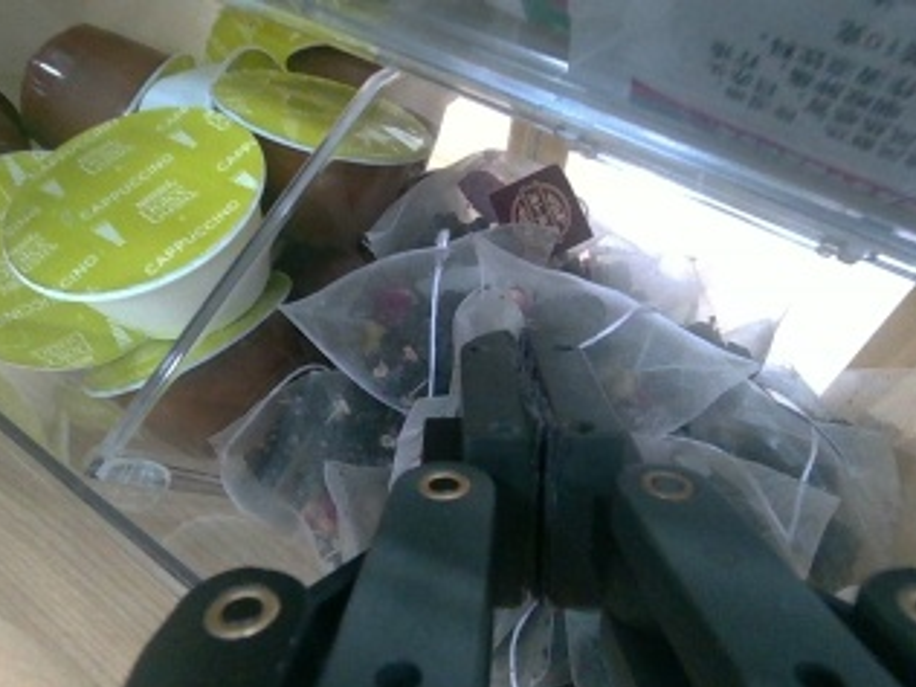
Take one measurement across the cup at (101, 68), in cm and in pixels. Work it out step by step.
Actual span ≈ 3.7 cm
Edge pixels: (21, 107), (146, 47)
Span in pixels = √((146 - 21)² + (107 - 47)²) = 139 px
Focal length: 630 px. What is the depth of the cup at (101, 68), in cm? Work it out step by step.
Distance = focal length × actual span / span in pixels = 630 × 3.7 / 139 = 16.8 cm
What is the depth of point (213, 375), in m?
0.133
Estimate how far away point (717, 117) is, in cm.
7.6
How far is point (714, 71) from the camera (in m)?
0.070
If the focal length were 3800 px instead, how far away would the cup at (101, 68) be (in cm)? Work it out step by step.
Distance = focal length × actual span / span in pixels = 3800 × 3.7 / 139 = 101.2 cm
